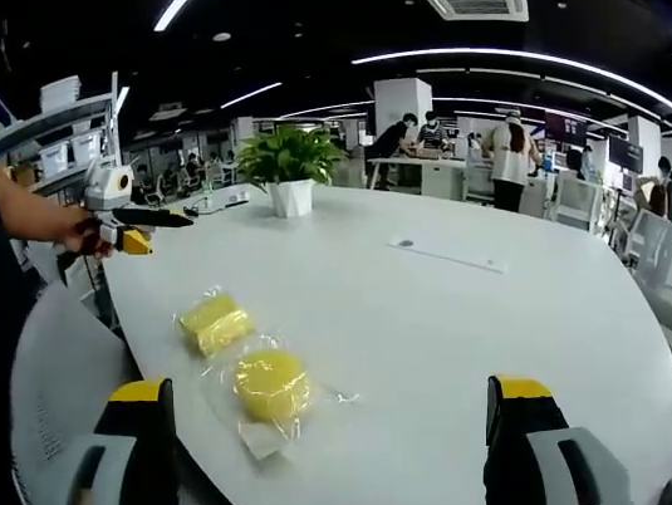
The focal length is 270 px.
### I'd like to know which is nearer the camera: the bench at (x=456, y=358) or pixel (x=297, y=133).
The bench at (x=456, y=358)

### Compared with pixel (x=471, y=323), is pixel (x=281, y=197) closer to the camera?
No

### How far is it from pixel (x=297, y=133) over to the bench at (x=456, y=358)?
76.9 cm

### Q: distance between pixel (x=324, y=219) and pixel (x=246, y=220)?
29.2 cm

